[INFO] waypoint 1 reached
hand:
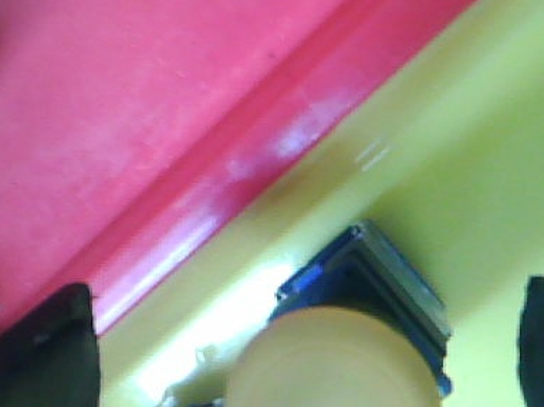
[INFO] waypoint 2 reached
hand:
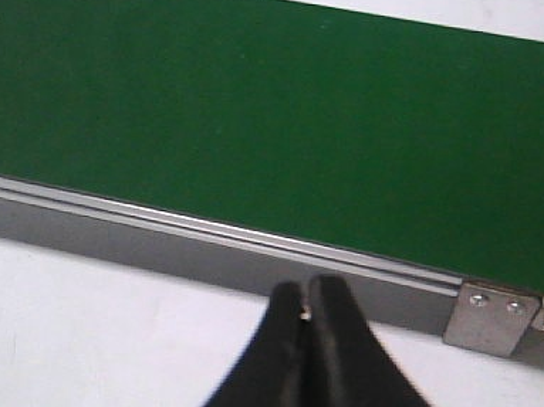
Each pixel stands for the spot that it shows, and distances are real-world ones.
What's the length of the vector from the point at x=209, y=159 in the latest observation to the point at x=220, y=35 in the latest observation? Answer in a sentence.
The 3D distance between the point at x=209, y=159 in the latest observation and the point at x=220, y=35 in the latest observation comes to 8.2 cm.
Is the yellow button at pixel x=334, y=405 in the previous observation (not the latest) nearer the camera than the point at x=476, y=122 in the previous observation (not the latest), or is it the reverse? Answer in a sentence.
For the yellow button at pixel x=334, y=405 in the previous observation (not the latest) versus the point at x=476, y=122 in the previous observation (not the latest), closer to the camera is the yellow button at pixel x=334, y=405 in the previous observation (not the latest).
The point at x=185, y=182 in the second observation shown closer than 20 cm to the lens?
no
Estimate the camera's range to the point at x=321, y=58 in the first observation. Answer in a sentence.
The distance between the lens and the point at x=321, y=58 in the first observation is 15.7 cm.
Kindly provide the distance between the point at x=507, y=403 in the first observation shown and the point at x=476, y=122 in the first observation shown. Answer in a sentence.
The segment joining the point at x=507, y=403 in the first observation shown and the point at x=476, y=122 in the first observation shown has a length of 7.7 cm.
